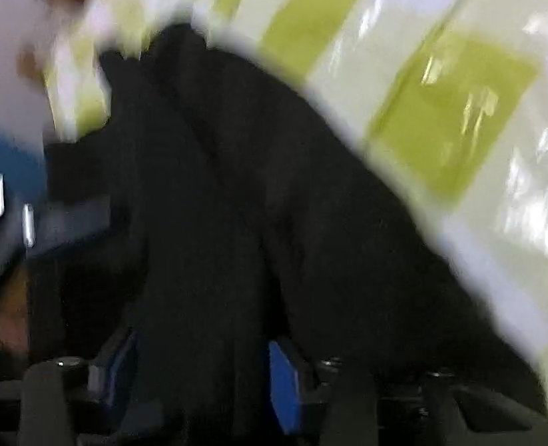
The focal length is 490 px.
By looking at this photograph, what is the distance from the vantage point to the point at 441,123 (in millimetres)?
160

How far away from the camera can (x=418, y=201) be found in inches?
6.19

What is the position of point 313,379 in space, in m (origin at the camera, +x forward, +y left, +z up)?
(0.096, -0.009, -0.031)

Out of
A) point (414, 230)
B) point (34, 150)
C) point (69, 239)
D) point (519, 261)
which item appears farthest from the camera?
point (34, 150)

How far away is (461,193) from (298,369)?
79 mm

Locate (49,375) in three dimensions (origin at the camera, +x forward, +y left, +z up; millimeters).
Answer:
(82, 40, -28)

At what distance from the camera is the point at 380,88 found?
18.8 centimetres

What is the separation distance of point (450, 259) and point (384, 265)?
0.79 inches

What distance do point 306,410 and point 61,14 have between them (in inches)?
74.92

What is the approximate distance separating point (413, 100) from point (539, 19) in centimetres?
5.6

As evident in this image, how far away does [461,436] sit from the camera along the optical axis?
0.222ft

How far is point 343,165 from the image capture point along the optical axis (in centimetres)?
17.2

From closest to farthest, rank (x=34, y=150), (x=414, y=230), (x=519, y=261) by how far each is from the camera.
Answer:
1. (x=519, y=261)
2. (x=414, y=230)
3. (x=34, y=150)

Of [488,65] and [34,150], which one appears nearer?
[488,65]

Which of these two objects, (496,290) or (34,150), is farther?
(34,150)

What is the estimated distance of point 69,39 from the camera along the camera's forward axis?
0.915 metres

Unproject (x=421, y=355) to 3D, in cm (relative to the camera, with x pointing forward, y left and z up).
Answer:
(11.6, -3.7, -3.2)

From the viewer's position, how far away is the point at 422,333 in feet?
0.390

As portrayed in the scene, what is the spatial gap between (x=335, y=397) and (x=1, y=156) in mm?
2047

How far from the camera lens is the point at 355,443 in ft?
0.223

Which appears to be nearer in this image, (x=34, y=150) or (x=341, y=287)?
(x=341, y=287)

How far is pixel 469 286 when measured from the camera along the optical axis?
5.09 inches

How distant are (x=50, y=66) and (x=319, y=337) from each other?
1025 millimetres
